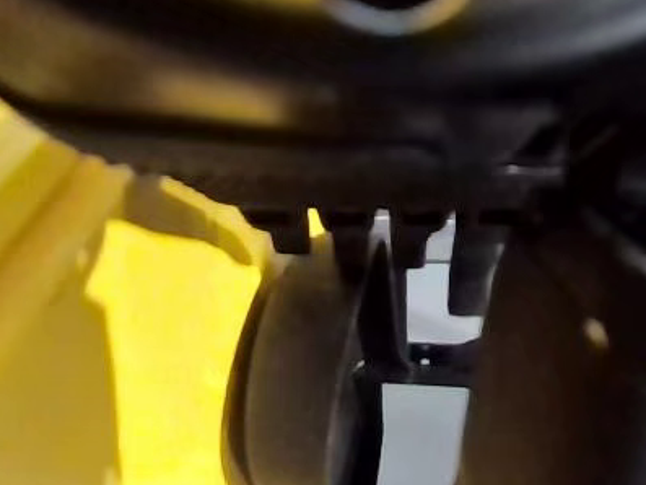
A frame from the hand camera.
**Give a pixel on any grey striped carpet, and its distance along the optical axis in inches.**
I can't find the grey striped carpet in this picture.

**Find the depth of the housing seen at (305,435). Reply in plain English.**
That's 6.6 inches.

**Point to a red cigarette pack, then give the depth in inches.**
This photo doesn't show any red cigarette pack.

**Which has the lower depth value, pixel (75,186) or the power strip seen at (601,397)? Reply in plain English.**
No power strip in view, so I can't say.

